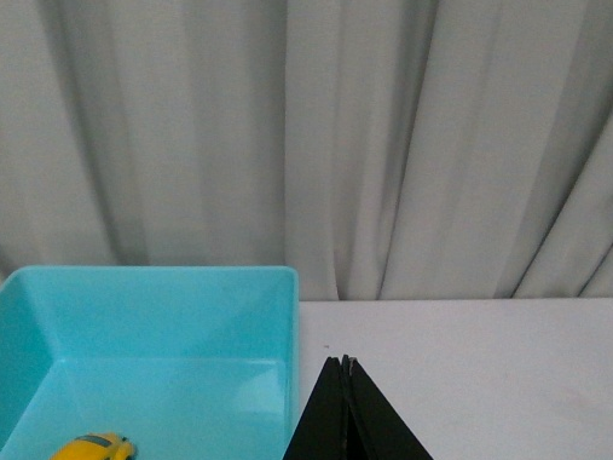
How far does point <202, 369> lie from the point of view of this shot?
434 millimeters
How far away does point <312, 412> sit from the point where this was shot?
78 millimeters
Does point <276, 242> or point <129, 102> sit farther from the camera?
Point <276, 242>
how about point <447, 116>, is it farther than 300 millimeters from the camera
Yes
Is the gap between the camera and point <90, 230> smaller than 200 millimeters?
No
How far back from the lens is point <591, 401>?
430 millimeters
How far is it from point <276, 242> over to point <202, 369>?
143 millimeters
